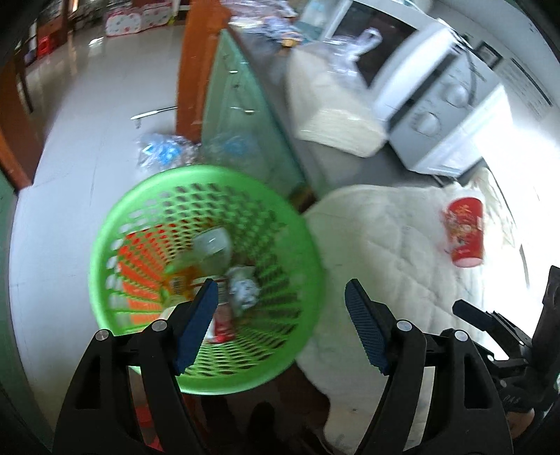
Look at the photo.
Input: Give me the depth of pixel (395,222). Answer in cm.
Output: roughly 23.8 centimetres
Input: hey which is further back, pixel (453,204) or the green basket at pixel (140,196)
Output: pixel (453,204)
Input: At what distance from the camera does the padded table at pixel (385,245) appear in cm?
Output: roughly 21.6 centimetres
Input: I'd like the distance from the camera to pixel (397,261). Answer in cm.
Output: roughly 21.4 centimetres
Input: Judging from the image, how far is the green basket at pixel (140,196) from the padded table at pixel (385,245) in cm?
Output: roughly 28.4 centimetres
